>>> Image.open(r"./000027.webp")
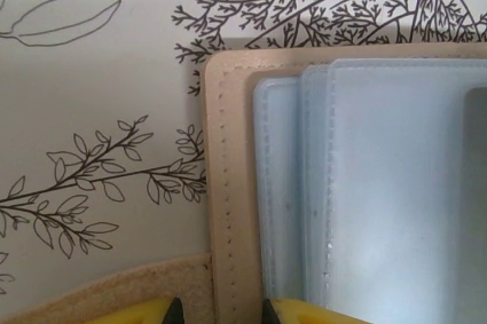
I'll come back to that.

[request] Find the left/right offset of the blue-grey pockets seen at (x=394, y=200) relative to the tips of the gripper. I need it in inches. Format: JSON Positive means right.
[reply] {"right_in": 1.5}
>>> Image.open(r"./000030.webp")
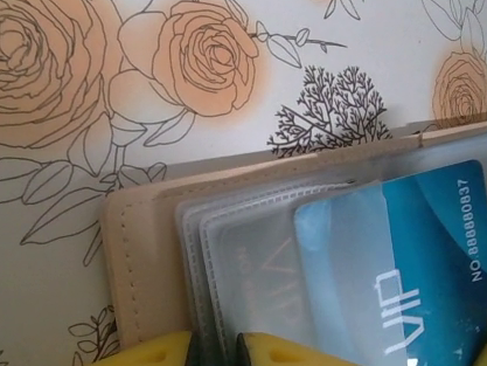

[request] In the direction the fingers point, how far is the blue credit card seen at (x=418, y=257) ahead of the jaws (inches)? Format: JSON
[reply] {"value_in": 1.0}
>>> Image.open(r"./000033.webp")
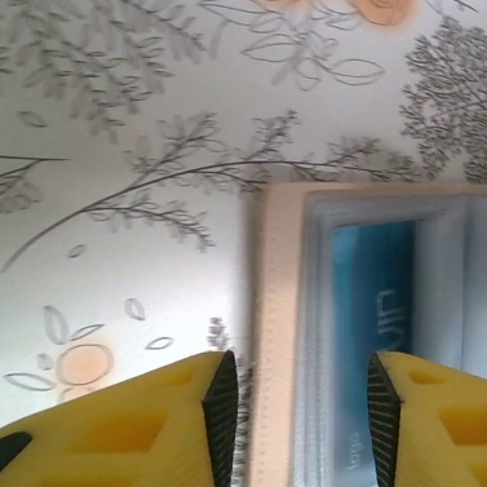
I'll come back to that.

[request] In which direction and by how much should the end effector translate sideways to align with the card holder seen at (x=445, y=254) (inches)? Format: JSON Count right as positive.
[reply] {"right_in": 2.0}
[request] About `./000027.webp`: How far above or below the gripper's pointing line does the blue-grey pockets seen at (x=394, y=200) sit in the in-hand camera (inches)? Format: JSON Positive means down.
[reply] {"down_in": -0.8}
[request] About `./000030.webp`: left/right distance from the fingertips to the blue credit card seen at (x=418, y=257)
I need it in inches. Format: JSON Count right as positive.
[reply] {"right_in": 2.0}
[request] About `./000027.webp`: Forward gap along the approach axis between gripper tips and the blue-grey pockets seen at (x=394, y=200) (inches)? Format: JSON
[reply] {"value_in": 0.6}
